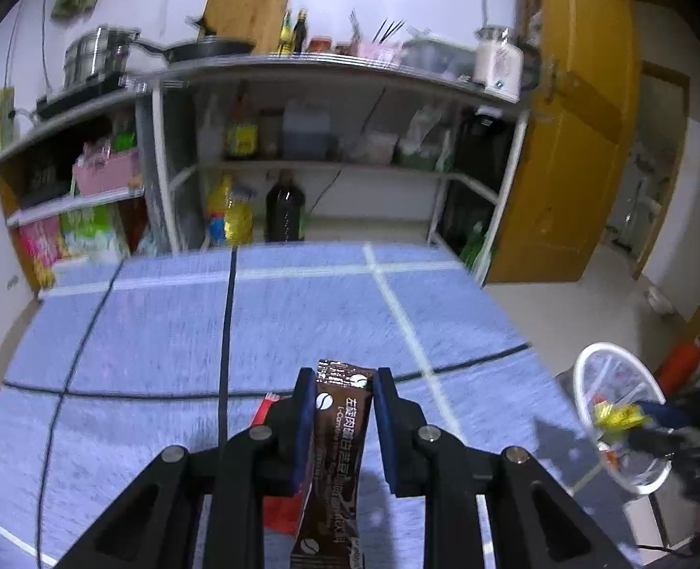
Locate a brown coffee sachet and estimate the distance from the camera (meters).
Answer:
(333, 474), 0.091 meters

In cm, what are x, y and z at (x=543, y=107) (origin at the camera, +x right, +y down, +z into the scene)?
(65.9, -61.3, 70.6)

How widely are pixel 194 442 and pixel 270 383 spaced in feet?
0.248

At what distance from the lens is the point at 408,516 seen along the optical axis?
13.8cm

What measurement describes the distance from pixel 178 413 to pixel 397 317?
21.6cm

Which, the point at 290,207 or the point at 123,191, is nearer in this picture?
the point at 123,191

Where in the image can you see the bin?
(586, 364)

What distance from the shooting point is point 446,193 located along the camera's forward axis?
1.196m

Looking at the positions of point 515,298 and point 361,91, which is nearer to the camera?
point 361,91

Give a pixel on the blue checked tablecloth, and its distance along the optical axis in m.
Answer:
(156, 330), 0.231 m

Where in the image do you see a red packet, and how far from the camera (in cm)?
(278,514), 13.0 cm

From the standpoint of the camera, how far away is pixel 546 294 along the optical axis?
1.158 m

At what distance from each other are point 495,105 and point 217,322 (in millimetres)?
960

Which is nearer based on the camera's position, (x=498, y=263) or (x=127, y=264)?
(x=127, y=264)

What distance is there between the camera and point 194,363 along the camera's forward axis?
0.695 feet

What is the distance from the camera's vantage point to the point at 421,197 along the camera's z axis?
1270mm

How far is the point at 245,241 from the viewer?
1.052 metres

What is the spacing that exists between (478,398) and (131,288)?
1.227 ft

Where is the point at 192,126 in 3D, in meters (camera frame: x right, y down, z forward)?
(-0.528, -0.547, 0.791)

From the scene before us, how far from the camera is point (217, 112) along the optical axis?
2.482 ft

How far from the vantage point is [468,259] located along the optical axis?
1.070 meters
